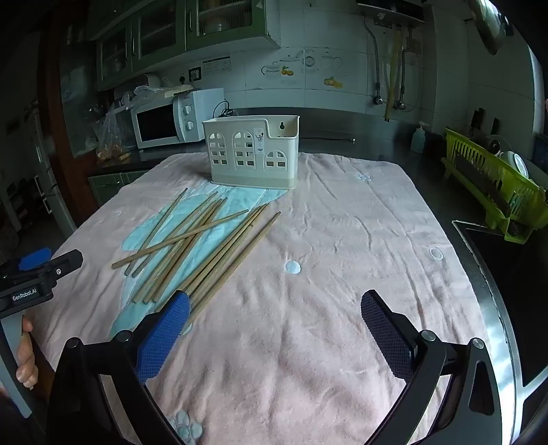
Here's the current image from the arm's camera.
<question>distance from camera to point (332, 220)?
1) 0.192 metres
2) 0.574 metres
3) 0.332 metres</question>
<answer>3)</answer>
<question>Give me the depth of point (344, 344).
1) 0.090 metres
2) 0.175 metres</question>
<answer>2)</answer>
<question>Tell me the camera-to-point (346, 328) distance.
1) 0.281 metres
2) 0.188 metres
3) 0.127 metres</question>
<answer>2)</answer>
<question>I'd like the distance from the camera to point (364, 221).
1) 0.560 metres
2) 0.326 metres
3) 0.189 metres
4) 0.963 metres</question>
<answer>2)</answer>
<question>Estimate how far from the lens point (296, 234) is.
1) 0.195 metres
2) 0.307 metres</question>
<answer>2)</answer>
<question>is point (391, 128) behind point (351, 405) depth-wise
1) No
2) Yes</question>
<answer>2)</answer>
